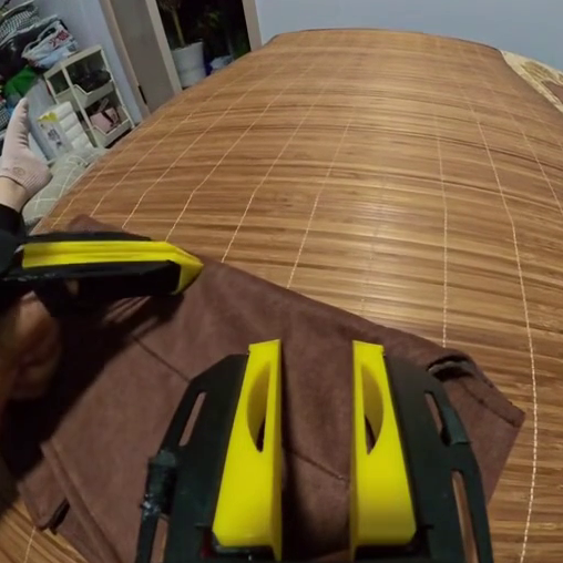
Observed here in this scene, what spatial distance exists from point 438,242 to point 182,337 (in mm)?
239

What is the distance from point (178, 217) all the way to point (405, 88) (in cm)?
52.9

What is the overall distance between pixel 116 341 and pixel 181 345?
0.065 metres

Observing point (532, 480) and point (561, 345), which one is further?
point (561, 345)

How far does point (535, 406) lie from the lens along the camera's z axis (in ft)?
0.518

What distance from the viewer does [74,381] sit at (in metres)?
0.222

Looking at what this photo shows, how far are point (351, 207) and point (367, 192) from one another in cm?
3.3

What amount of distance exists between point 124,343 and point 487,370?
28.3 cm

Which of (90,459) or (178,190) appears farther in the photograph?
(178,190)

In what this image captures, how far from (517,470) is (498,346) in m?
0.094

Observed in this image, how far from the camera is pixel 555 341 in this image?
0.606ft

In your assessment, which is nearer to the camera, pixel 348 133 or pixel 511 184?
pixel 511 184

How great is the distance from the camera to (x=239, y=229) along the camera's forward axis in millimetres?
323

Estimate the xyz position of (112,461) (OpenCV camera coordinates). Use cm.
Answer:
(-12.3, 11.6, 17.4)

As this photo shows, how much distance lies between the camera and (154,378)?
0.687ft

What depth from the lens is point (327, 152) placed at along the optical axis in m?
0.401

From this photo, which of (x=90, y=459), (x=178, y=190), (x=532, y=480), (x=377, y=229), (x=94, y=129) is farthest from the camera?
(x=94, y=129)

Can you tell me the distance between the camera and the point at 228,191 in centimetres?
37.4

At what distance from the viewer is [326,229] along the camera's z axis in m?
0.302

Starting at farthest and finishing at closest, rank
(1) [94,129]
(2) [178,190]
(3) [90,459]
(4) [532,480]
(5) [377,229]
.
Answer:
(1) [94,129] > (2) [178,190] > (5) [377,229] > (3) [90,459] > (4) [532,480]

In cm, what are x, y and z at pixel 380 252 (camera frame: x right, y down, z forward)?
(8.8, -2.9, 27.2)

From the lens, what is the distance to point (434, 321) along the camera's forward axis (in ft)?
0.714

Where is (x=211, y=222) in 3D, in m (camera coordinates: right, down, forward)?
(-0.077, -0.066, 0.340)
